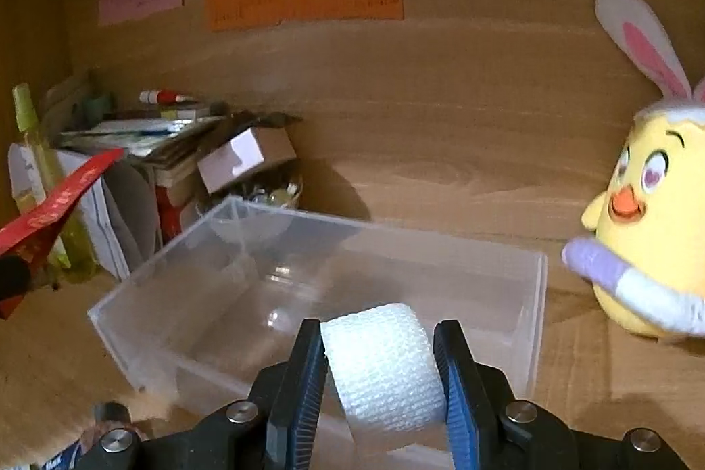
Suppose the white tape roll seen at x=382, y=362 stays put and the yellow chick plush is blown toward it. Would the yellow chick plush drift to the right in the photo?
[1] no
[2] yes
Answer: 1
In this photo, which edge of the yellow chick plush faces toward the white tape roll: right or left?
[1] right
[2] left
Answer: 2
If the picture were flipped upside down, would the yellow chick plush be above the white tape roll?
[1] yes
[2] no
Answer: 2
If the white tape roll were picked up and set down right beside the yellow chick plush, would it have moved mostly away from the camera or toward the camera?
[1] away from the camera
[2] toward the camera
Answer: 1
